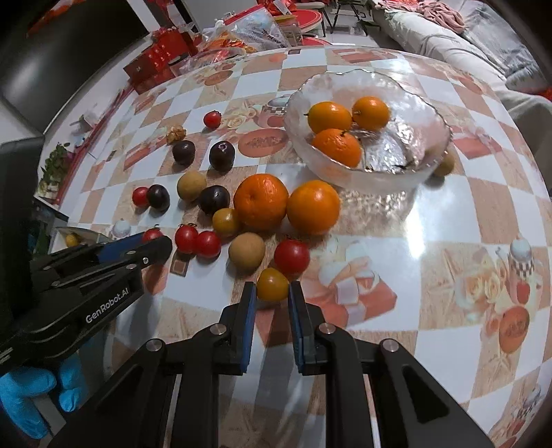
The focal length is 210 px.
1. From the camera, how far is the yellow tomato at x=272, y=284 (m)? Reply in plain English.
I'd estimate 0.119 m.
2. What distance separates pixel x=114, y=281 from the camera (m)? Reply in plain English.
Roughly 0.085 m.
3. which of pixel x=416, y=220 and pixel x=160, y=148 does the camera see from farther away
Reply in plain English.
Pixel x=160, y=148 sits farther back.
4. How far off is pixel x=252, y=194 from whoever took this picture (m)? Reply in plain English.
Somewhere near 0.134 m.
5. Distance of pixel x=263, y=156 relative to the yellow tomato at x=272, y=284 (m)? Reply in plain English.
Approximately 0.121 m.
6. Which of pixel x=426, y=241 and pixel x=263, y=156 is at the greater distance from the camera? Reply in plain English.
The more distant is pixel x=263, y=156.
7. Between pixel x=416, y=220 and pixel x=252, y=194, how far is it (m)? Reply in plain English.
Straight line: 0.121 m.
8. What's the camera's distance to pixel x=278, y=59 (m)? Reply in plain English.
Somewhere near 0.249 m.
